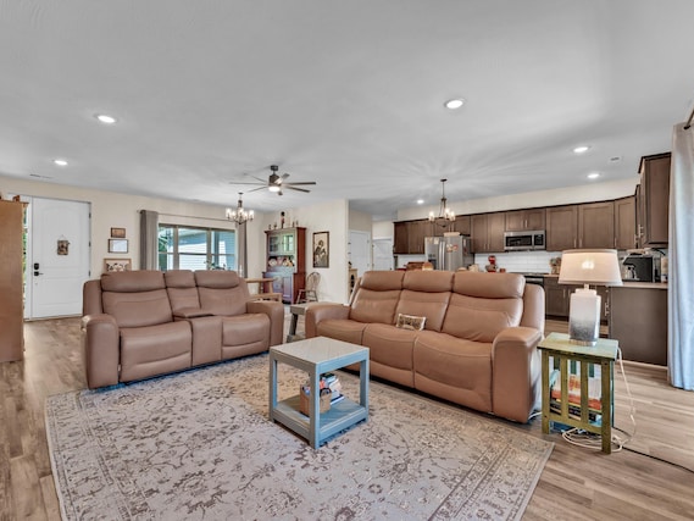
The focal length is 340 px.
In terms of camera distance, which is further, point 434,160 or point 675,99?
point 434,160

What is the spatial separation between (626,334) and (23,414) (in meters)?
5.56

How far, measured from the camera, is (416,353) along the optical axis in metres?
2.74

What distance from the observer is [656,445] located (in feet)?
6.96

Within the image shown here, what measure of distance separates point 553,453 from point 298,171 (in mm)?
4489

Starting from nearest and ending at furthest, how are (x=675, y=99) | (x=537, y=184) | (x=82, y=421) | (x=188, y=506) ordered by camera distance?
(x=188, y=506)
(x=82, y=421)
(x=675, y=99)
(x=537, y=184)

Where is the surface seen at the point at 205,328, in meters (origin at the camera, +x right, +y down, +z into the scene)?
(-1.43, 0.69, 3.33)

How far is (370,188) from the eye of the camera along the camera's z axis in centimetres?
639

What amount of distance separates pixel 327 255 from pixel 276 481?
624 cm

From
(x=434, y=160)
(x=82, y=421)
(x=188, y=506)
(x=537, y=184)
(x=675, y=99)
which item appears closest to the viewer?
(x=188, y=506)

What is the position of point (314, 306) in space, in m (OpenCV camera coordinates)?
(-0.37, 0.51, 3.70)

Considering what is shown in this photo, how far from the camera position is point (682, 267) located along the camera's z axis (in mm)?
2993

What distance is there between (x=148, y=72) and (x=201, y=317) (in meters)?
2.25

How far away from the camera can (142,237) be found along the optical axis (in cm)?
701

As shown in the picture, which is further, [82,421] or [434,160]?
[434,160]

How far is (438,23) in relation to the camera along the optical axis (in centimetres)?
205

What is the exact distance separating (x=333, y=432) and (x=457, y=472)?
28.6 inches

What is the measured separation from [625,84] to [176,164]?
510 cm

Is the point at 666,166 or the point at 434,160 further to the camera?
the point at 434,160

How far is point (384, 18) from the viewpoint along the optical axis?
6.56ft

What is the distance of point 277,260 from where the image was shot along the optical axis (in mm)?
8929

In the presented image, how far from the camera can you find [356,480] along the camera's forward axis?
5.62ft

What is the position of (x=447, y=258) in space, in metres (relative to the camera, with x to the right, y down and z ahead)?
(2.13, -0.05, 7.34)
